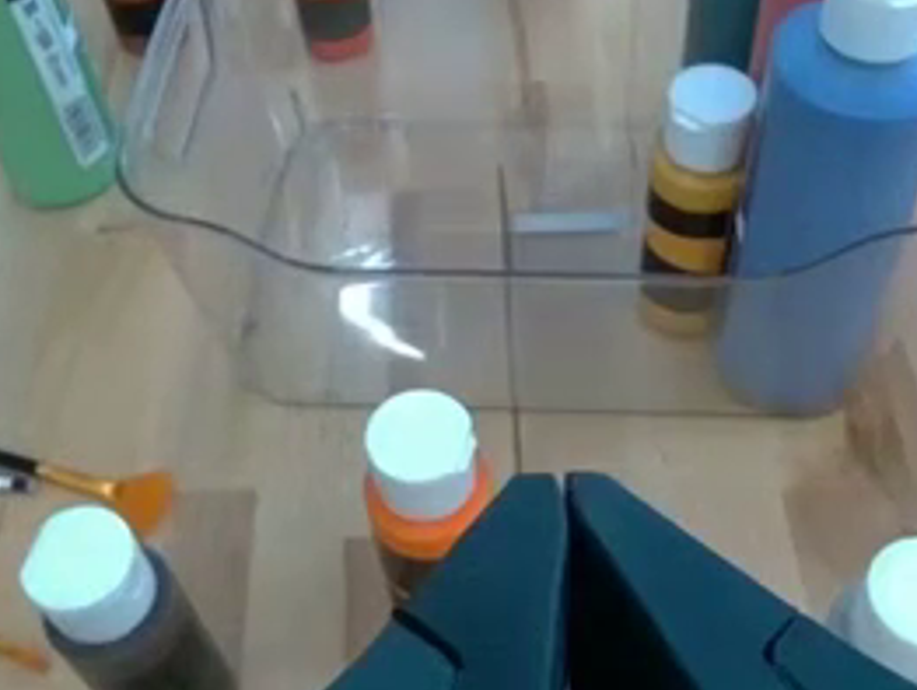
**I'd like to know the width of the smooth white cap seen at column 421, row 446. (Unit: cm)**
2.6

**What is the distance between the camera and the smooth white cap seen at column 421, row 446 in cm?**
27.7

